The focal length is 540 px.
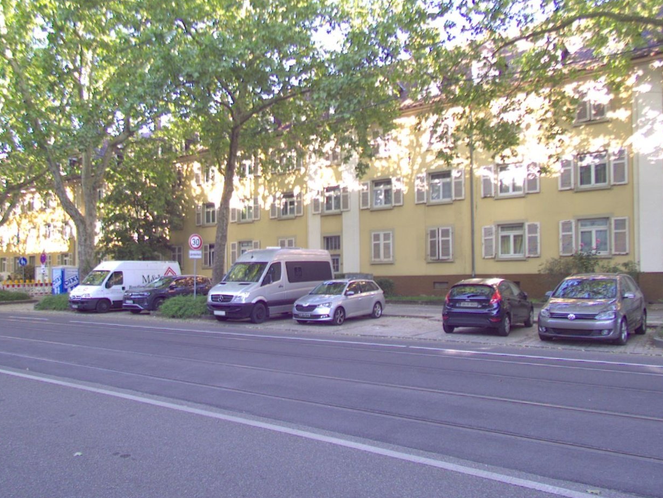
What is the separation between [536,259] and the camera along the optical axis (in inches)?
1040

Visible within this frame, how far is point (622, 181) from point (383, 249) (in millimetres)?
11492

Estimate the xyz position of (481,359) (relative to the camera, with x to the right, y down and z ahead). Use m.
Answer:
(2.56, 1.86, 9.63)

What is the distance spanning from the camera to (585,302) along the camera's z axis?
1294 cm

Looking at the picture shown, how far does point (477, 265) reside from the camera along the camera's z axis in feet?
91.4

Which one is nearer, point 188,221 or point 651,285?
point 651,285

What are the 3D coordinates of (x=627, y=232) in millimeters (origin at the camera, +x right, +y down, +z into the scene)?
(12469, -671, 24509)

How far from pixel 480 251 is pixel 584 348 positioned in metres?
15.5

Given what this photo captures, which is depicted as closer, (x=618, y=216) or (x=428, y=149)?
(x=618, y=216)

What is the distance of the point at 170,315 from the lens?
20.3 meters

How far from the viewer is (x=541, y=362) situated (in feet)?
30.7

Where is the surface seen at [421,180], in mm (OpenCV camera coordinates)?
(4733, -3548, 29562)

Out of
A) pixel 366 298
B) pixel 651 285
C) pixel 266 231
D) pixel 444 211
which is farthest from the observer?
pixel 266 231

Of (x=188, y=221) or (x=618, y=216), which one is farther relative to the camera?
(x=188, y=221)

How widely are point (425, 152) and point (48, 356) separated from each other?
76.9 ft

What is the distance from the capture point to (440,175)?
1163 inches

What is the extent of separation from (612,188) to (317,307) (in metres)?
15.3

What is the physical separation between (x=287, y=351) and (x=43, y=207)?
157ft

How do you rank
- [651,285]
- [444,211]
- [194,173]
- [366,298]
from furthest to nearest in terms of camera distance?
[194,173], [444,211], [651,285], [366,298]

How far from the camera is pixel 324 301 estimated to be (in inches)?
690

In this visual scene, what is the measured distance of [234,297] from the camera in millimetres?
17617

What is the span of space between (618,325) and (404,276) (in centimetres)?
1757

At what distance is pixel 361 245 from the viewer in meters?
31.4
